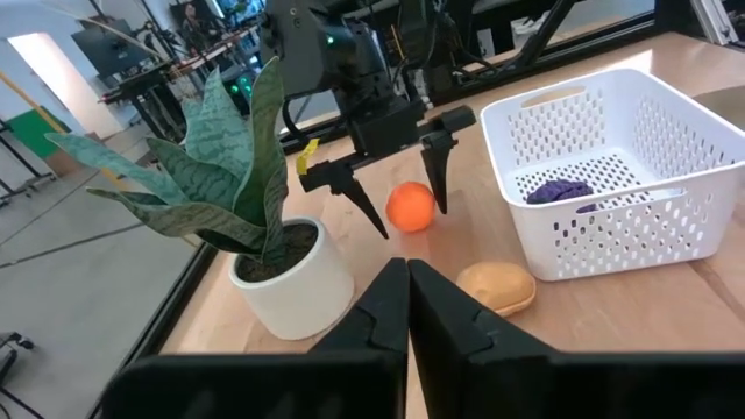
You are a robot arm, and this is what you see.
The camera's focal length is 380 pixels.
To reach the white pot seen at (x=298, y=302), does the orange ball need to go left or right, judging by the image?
left

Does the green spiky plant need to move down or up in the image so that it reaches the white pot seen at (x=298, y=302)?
down

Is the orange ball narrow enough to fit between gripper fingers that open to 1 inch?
no

